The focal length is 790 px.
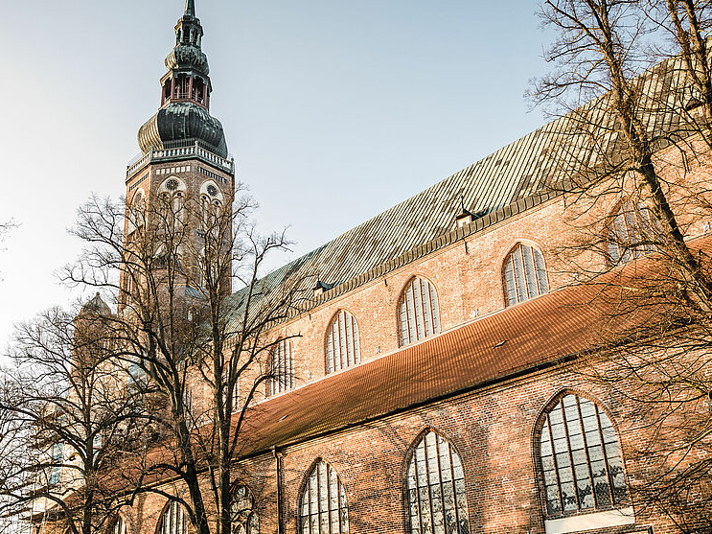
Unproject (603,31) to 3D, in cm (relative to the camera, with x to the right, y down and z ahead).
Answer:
(354, -340, 1185)

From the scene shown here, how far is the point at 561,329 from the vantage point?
17.2 m

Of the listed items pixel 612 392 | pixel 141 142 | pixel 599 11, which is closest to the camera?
pixel 599 11

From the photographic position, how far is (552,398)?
15.6m

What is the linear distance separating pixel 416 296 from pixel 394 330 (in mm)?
1241

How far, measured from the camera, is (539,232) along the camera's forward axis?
21.1 meters

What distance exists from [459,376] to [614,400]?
159 inches

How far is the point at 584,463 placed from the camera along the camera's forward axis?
15030 millimetres

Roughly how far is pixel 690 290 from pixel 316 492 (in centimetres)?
1228

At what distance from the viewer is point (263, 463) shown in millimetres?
21324

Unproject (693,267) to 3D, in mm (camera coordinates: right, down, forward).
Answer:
(4093, 14, 10082)

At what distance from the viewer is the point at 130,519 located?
87.9ft

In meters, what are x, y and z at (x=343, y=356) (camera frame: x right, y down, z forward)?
(-0.42, 2.91, 25.93)

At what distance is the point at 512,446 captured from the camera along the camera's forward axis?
15.9 m

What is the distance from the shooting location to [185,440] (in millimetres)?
15532

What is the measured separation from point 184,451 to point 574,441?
7495 mm

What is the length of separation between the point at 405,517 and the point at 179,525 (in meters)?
9.99

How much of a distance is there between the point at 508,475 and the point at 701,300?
7.31 meters

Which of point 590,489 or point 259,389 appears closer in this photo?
point 590,489

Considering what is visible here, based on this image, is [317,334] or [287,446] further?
[317,334]

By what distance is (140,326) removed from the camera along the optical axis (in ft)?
54.6

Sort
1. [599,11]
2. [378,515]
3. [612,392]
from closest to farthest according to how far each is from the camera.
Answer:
[599,11]
[612,392]
[378,515]

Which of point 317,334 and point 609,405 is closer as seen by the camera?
point 609,405
